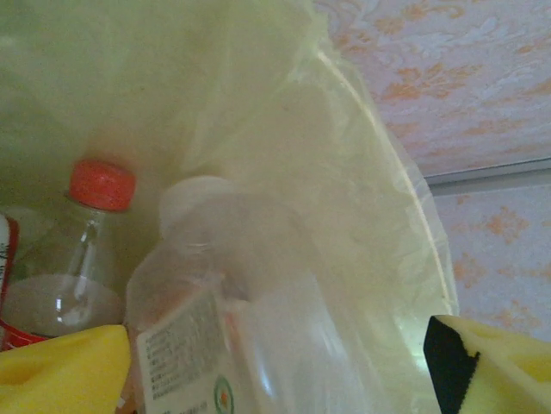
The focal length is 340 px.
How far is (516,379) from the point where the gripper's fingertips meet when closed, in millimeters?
54

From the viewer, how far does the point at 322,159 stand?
12.9 cm

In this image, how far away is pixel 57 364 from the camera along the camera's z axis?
0.07 m

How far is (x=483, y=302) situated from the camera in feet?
1.76

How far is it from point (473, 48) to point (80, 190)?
0.646 feet

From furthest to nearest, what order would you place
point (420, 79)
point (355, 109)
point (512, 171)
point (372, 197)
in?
point (512, 171) > point (420, 79) > point (372, 197) > point (355, 109)

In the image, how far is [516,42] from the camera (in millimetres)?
151

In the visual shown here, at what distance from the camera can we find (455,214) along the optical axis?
0.57m

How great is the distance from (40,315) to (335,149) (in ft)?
0.54

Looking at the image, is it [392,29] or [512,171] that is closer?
[392,29]

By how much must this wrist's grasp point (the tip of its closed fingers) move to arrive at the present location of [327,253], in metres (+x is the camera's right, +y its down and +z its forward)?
(0.026, -0.013, 0.071)

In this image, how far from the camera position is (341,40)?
0.464 feet

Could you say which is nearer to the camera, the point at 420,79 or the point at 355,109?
the point at 355,109

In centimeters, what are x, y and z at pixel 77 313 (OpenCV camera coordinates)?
(-10.2, 5.5, 17.6)

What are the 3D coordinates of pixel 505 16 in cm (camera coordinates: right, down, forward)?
(9.2, -7.5, 13.2)

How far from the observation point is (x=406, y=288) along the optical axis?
14.7cm

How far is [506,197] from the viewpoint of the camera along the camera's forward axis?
0.51 m

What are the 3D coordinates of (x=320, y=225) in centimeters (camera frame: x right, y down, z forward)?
(2.3, 0.8, 16.0)

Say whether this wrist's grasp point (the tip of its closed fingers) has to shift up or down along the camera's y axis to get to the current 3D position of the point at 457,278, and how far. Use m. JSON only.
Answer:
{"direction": "down", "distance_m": 0.083}

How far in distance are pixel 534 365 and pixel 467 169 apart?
20.30 inches

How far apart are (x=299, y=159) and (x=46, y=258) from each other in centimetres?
14.5

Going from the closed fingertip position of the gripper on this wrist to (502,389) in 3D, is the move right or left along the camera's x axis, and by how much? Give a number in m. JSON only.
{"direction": "right", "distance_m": 0.041}

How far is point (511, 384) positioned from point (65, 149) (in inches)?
7.00

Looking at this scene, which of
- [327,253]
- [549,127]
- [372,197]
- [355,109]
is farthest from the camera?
[549,127]

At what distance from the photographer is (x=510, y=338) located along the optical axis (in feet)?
0.24

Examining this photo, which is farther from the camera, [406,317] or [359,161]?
[406,317]

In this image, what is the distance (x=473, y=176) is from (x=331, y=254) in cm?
45.5
